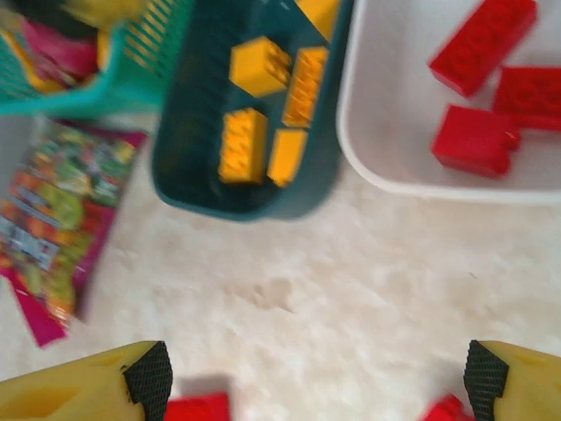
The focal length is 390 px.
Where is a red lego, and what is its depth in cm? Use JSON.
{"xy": [507, 15], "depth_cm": 23.8}
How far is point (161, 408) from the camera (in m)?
0.090
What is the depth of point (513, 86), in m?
0.231
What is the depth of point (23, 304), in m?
0.458
